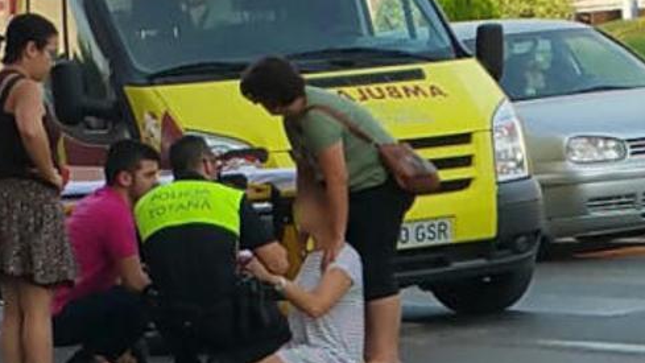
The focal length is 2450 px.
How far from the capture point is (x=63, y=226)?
10.7 meters

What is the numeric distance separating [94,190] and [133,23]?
1153 millimetres

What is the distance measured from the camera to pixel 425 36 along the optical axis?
1353 cm

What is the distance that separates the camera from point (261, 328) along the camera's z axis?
35.4ft

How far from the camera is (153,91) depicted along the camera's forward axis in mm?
12687

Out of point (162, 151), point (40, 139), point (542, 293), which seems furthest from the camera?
point (542, 293)

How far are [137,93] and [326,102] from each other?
1.84 meters

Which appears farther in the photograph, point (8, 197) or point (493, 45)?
point (493, 45)

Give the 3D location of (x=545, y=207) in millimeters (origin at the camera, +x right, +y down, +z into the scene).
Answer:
(1478, 175, 16260)

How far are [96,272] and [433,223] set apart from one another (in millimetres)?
2080

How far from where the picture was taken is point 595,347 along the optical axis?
11961 millimetres

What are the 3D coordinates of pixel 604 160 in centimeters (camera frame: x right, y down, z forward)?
(186, -14, 1618)

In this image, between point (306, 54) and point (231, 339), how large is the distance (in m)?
2.76

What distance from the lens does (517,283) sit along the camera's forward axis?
13.5m

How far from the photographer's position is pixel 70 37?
13312 millimetres

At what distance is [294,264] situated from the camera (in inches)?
458

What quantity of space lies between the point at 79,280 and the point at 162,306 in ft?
2.11

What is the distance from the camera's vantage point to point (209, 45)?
1310cm

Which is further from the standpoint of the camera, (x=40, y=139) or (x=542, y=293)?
(x=542, y=293)

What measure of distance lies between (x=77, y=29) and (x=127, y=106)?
76cm

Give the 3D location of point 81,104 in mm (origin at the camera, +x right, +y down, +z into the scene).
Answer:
(-1254, -398, 12727)

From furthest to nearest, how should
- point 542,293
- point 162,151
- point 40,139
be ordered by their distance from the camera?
1. point 542,293
2. point 162,151
3. point 40,139
